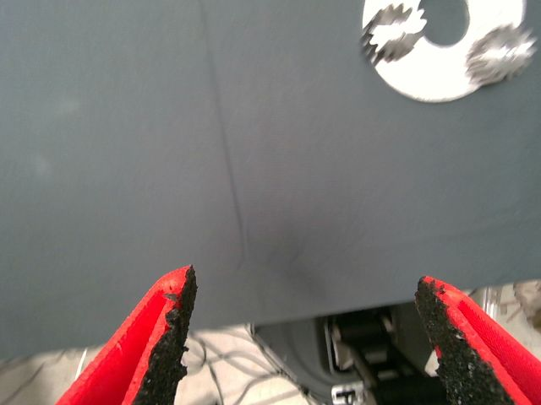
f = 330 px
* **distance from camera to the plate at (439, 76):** 30 cm.
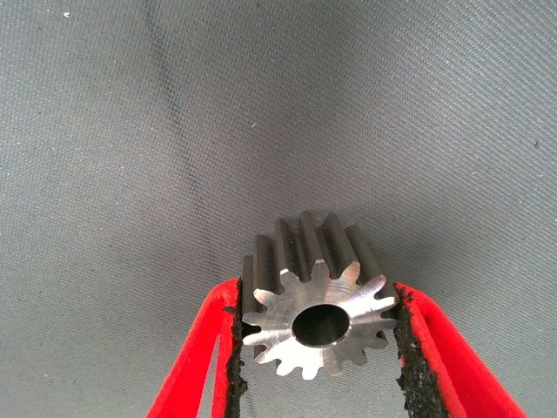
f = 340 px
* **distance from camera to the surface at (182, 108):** 8 cm.
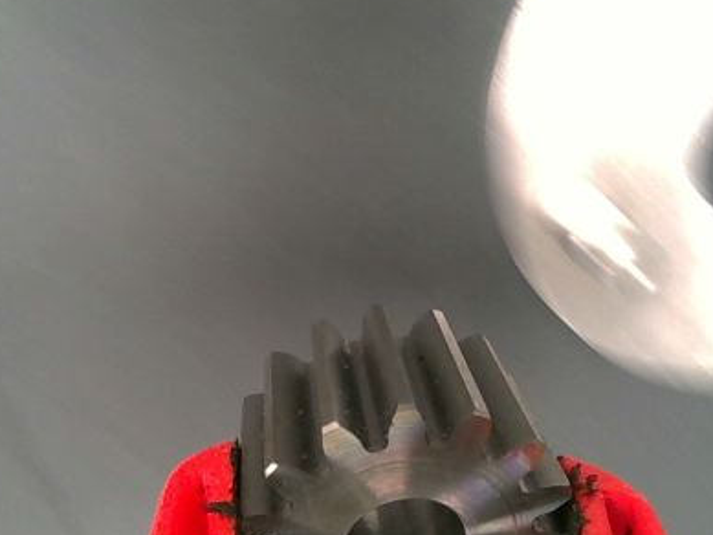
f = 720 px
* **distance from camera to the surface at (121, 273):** 18 cm.
